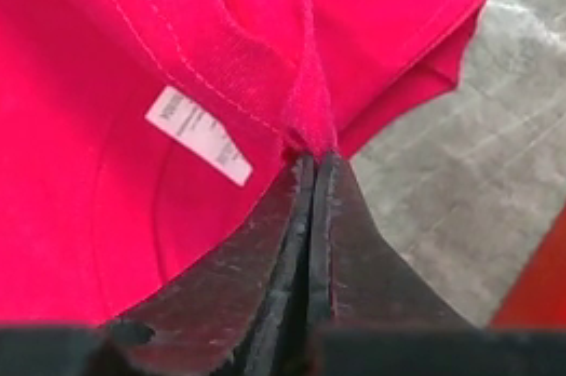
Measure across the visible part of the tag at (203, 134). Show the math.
Actual span ~ 4.1 cm
Edge pixels: (156, 101), (252, 169)
Apparent span = sqrt((252 - 156)**2 + (169 - 101)**2) = 118 px
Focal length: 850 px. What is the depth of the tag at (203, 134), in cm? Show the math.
Depth = focal length * actual span / apparent span = 850 * 4.1 / 118 = 29.5 cm
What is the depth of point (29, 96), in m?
0.283
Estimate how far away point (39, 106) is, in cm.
28.3
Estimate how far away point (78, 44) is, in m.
0.289
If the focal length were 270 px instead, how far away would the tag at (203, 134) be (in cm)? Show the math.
Depth = focal length * actual span / apparent span = 270 * 4.1 / 118 = 9.4 cm
